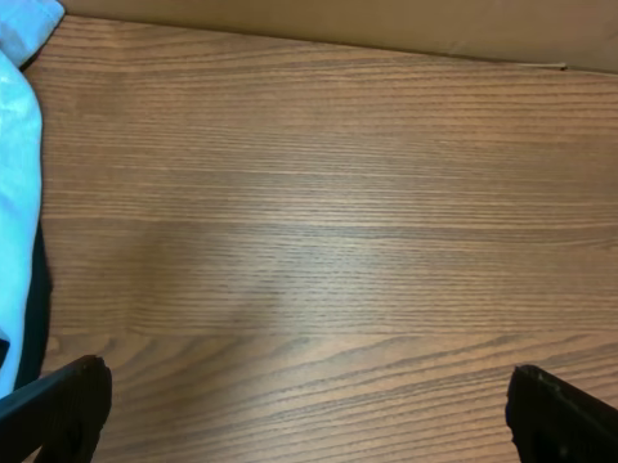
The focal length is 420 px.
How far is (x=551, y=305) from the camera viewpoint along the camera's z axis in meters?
0.378

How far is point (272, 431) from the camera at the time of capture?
0.325 m

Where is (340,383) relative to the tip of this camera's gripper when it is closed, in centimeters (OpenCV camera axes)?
(2.6, 9.0, 24.3)

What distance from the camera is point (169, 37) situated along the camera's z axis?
35.1cm

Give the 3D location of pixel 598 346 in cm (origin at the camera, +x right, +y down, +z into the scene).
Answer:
(26.7, 10.7, 38.0)

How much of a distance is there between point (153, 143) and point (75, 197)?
73mm

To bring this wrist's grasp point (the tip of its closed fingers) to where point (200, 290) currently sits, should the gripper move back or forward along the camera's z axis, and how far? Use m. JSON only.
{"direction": "forward", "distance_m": 0.234}

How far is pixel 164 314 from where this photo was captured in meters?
0.323

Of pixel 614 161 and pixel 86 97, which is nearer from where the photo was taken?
pixel 86 97

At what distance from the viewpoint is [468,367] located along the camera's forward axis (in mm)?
357

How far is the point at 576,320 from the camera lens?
0.380m

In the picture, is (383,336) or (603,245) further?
(603,245)

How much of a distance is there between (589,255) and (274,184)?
303 millimetres

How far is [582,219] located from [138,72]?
1.385 feet

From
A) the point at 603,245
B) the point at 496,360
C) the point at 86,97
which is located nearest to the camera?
the point at 86,97

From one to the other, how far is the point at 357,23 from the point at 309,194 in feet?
0.496

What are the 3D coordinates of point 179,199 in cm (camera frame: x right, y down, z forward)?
(-10.4, -2.5, 33.6)

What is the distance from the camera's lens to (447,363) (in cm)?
35.5

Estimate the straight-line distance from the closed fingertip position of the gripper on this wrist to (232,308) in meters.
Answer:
0.246

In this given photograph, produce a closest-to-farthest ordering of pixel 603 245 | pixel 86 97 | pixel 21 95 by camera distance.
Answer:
1. pixel 21 95
2. pixel 86 97
3. pixel 603 245

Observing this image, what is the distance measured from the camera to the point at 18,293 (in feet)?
0.960

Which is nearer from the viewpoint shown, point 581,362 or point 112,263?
point 112,263

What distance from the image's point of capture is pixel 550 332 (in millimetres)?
374

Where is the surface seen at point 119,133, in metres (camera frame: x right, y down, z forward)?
(-0.152, -0.079, 0.335)

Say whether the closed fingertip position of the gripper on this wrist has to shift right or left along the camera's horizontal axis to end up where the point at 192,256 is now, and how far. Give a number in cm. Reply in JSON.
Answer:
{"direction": "left", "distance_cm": 9.2}

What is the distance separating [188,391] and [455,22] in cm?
37.1

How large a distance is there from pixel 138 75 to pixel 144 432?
281mm
